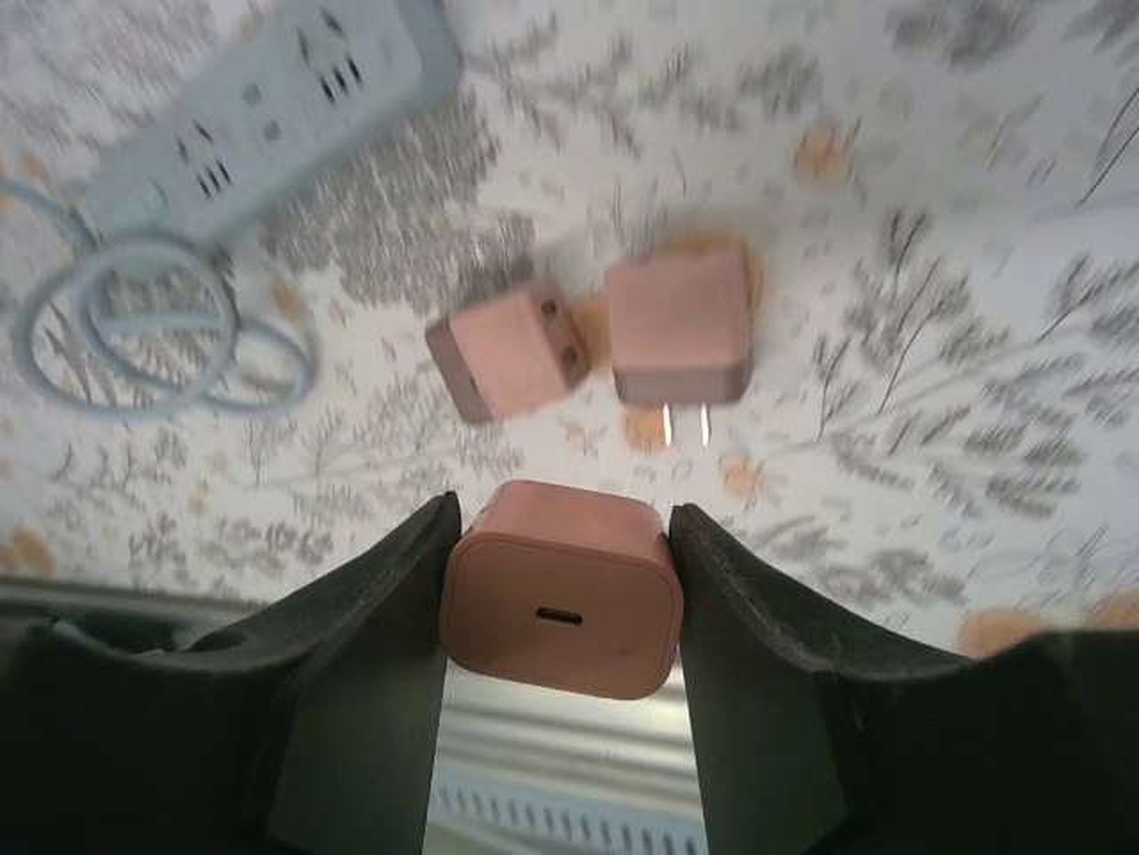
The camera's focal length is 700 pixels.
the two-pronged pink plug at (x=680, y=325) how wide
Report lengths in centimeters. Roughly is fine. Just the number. 5
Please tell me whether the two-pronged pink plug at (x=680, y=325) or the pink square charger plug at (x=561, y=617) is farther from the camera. two-pronged pink plug
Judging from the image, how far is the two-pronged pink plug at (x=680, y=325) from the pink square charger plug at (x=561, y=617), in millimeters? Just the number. 116
